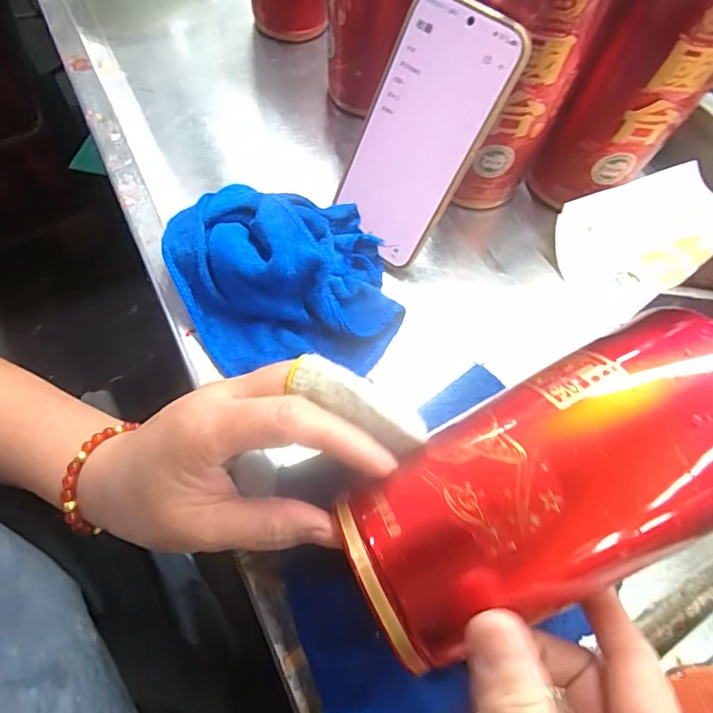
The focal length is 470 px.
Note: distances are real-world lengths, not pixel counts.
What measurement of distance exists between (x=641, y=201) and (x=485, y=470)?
1.021 feet

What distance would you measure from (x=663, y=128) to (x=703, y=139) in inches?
4.95

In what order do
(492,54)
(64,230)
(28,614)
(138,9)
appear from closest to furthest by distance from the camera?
(28,614), (492,54), (138,9), (64,230)

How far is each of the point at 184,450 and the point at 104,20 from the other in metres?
0.55

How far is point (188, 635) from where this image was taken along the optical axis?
0.889ft

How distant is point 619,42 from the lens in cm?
28.9

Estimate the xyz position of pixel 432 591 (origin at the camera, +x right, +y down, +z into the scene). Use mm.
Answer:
(27, 86, 176)

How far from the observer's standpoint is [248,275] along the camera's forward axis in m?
0.29

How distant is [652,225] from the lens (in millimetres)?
390

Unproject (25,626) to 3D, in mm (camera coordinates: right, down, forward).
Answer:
(-136, 110, 191)

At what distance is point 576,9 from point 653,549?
10.11 inches

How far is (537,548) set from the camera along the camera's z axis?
0.536 ft

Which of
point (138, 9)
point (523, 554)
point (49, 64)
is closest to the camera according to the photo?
point (523, 554)

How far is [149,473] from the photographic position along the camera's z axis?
0.634ft

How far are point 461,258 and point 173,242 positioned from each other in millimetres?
208

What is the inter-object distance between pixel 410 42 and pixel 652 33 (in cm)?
14.5

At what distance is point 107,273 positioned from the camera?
1105 millimetres

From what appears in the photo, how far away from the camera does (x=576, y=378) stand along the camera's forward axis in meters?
0.18

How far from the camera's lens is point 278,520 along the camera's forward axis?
0.637 ft

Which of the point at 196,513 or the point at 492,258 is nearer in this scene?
the point at 196,513

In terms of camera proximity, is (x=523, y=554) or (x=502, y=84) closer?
(x=523, y=554)

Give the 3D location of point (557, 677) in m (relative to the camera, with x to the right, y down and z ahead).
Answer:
(0.078, 0.126, 0.190)

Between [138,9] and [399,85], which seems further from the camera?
[138,9]
